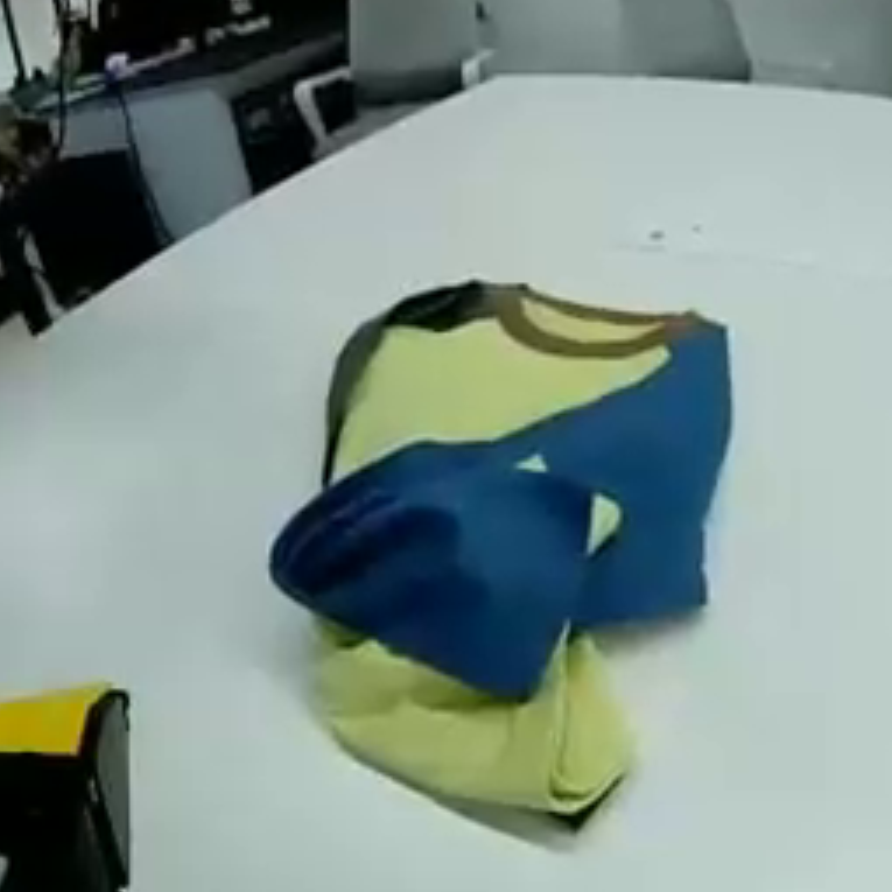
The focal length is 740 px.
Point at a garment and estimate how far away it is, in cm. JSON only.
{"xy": [484, 690], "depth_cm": 24.1}
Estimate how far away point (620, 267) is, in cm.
54.7
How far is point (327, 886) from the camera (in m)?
0.199
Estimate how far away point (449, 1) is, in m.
2.206
